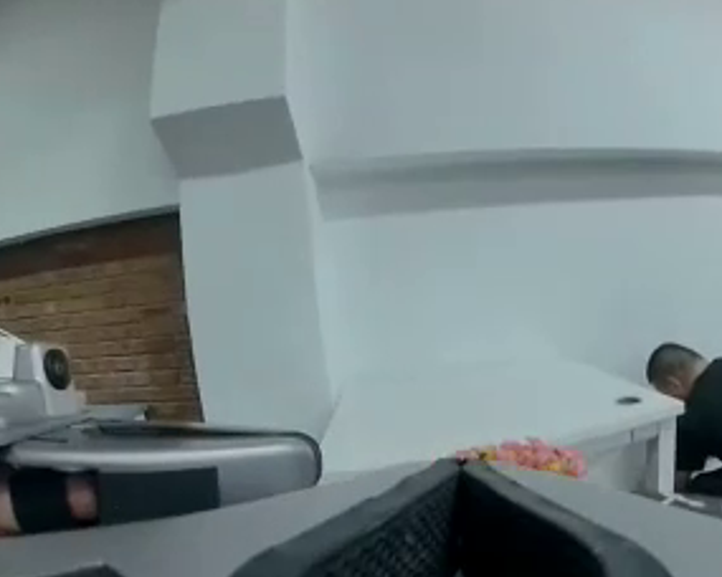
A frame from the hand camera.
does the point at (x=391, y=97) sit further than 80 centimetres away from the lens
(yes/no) yes
